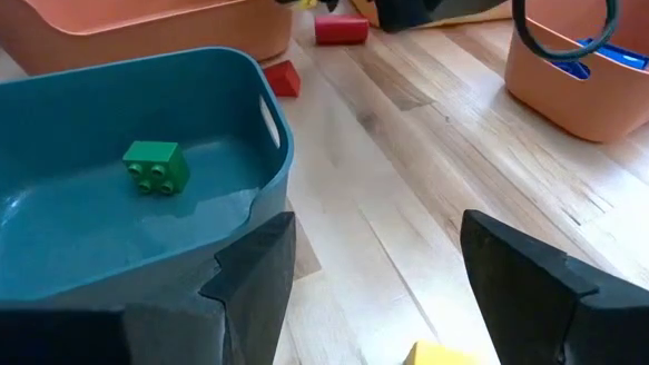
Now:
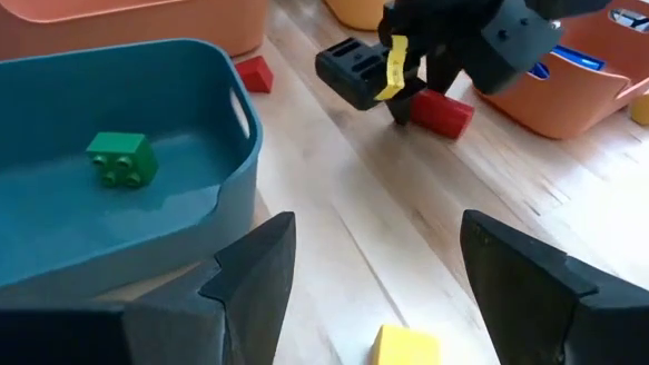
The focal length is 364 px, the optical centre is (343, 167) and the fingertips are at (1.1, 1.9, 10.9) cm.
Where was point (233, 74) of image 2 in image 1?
[262, 81]
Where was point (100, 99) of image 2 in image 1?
[135, 109]
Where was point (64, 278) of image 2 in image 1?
[104, 289]
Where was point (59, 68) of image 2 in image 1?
[96, 80]
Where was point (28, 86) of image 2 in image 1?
[67, 98]
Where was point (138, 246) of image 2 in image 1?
[174, 257]
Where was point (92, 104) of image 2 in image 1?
[127, 113]
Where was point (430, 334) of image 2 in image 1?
[466, 352]
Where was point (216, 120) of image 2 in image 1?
[246, 128]
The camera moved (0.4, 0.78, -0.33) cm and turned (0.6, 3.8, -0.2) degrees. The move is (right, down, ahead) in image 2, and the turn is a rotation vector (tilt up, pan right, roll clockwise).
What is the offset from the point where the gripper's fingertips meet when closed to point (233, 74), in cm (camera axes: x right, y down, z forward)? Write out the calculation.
In image 1: (262, 81)
Lens distortion: small, but the shift is too small to rely on once the turn is undone
Estimated depth: about 23.3 cm
Right of the camera = (x - centre x) * depth / focal length = (233 - 343) * 23.3 / 364 = -7.0 cm
Down from the camera = (y - centre y) * depth / focal length = (74 - 167) * 23.3 / 364 = -6.0 cm
From the fingertips = (right, down, depth) - fingertips = (-7.0, -6.0, 23.3) - (1.1, 1.9, 10.9) = (-8.1, -7.9, 12.4) cm
Between the fingers? no
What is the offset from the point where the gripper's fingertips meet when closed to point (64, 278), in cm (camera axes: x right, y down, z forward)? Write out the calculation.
In image 1: (104, 289)
Lens distortion: small
Corrected for the turn = (104, 289) rotated by (-0.6, -3.8, 0.2) degrees = (66, 298)
Parallax in y = 298 - 278 = 20 px
Pixels from centre = 298 - 167 = 131 px
Depth = (focal length * move down - pixels from centre * move ahead) / parallax = (364 * 0.78 - 131 * (-0.33)) / 20 = (283.92 - (-43.23)) / 20 = 327.15 / 20 = 16.4 cm
Right of the camera: about -12.8 cm
Down from the camera: about 5.1 cm
From the fingertips = (right, down, depth) - fingertips = (-12.8, 5.1, 16.4) - (1.1, 1.9, 10.9) = (-13.9, 3.2, 5.5) cm
Between the fingers? no
